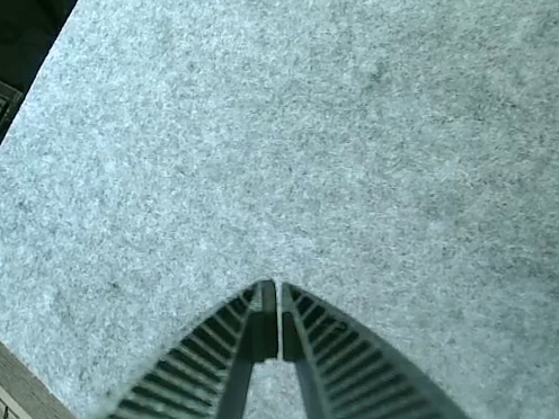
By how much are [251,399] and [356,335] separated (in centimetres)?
17.5

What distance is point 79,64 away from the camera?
37.4cm

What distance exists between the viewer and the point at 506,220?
22.8cm

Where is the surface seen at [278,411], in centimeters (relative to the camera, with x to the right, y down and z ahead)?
(0.0, 10.1, 25.6)

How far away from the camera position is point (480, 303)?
0.740 feet

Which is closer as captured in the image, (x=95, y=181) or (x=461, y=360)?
(x=461, y=360)

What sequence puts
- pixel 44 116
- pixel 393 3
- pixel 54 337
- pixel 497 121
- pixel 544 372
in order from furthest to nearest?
pixel 44 116, pixel 54 337, pixel 393 3, pixel 497 121, pixel 544 372

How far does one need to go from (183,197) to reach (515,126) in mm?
187

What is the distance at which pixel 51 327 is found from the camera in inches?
13.03

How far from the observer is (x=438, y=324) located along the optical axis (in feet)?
0.759

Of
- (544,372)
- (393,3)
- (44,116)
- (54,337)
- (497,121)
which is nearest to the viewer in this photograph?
(544,372)

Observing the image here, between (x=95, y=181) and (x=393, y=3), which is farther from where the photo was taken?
(x=95, y=181)

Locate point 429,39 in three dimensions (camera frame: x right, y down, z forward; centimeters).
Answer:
(7.8, -8.8, 26.2)

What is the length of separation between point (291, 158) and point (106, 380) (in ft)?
0.555

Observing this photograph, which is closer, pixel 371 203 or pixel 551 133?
pixel 551 133

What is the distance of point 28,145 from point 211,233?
0.571ft

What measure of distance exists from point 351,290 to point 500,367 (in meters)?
0.075

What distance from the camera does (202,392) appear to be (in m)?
0.093

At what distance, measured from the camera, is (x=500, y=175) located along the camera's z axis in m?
0.233

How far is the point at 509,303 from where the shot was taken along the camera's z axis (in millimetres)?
220

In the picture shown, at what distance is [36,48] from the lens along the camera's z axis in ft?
2.469

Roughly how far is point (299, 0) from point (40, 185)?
0.217 metres

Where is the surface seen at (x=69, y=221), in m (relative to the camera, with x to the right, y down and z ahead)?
(-0.139, 0.008, 0.345)
